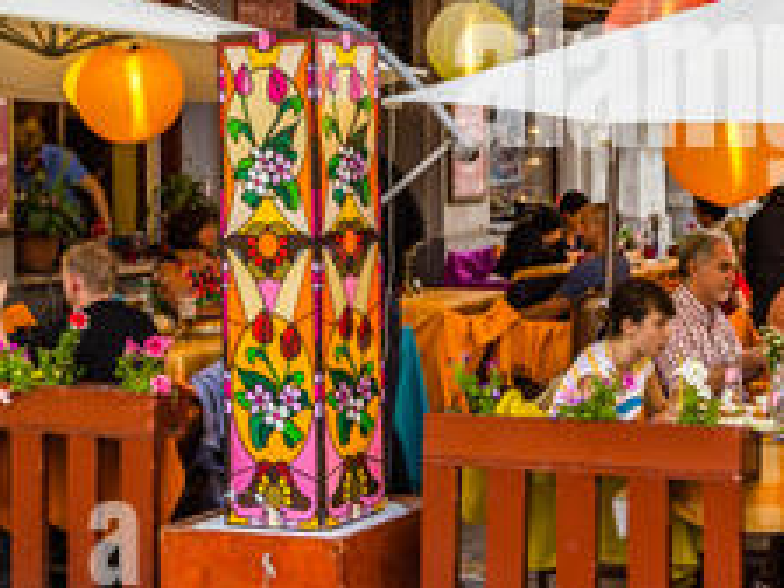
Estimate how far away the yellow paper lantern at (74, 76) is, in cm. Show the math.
Edges: (87, 51), (73, 107)
True span ~ 28.0 cm
Span in pixels = sqrt((87 - 73)**2 + (107 - 51)**2) = 58 px
Focal length ~ 1720 px
Depth = focal length * true span / span in pixels = 1720 * 28.0 / 58 = 830.3 cm
